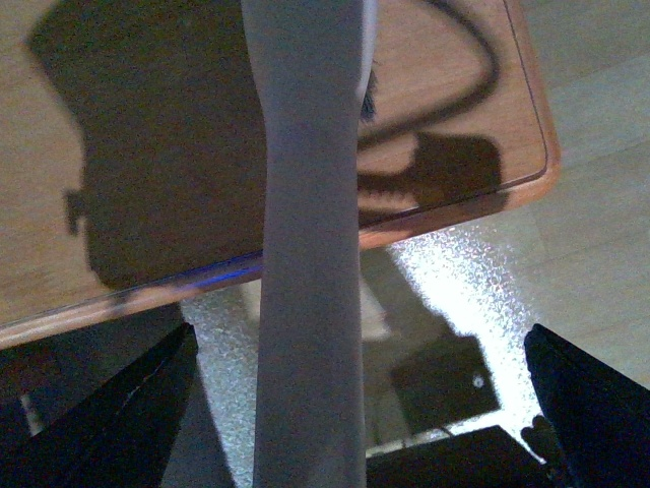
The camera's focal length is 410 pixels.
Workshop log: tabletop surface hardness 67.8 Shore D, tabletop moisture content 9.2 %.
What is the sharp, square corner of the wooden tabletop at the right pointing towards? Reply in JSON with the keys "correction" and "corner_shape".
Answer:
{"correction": "The tabletop corner at the right is not sharp and square.", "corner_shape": "rounded"}
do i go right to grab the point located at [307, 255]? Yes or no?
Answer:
No
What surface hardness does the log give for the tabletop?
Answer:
The log gives the tabletop a surface hardness of 67.8 Shore D.
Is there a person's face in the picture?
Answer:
No, there isn't.
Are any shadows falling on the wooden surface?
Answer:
Yes, dark ones.
